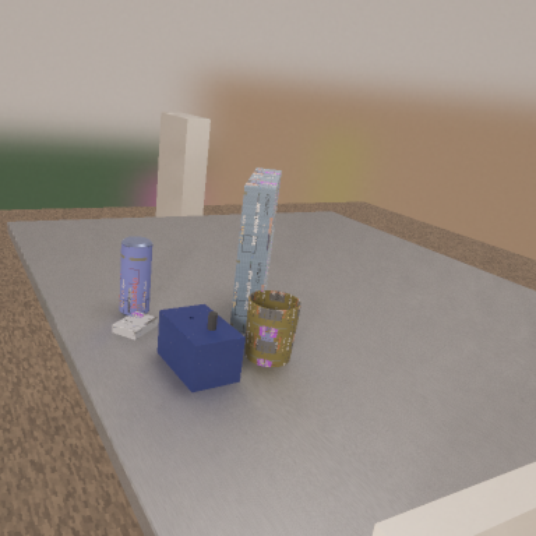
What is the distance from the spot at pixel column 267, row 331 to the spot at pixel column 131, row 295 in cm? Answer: 26.0
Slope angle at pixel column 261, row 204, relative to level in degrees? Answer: 90
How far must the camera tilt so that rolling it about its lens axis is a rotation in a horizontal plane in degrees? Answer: 71
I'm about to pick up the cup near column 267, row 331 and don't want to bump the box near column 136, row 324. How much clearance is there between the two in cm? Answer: 16.0
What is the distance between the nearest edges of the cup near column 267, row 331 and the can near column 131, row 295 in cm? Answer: 19.5
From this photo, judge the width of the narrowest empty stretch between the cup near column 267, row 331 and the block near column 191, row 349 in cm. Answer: 4.2
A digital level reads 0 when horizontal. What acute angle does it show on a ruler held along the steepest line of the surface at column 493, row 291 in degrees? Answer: 0
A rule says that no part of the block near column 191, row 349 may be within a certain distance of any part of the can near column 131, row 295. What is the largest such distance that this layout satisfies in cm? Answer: 12.6
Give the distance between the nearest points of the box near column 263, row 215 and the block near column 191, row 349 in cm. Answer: 5.3
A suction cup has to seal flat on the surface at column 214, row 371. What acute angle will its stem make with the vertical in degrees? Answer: 90
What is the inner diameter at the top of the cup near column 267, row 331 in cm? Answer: 7.6
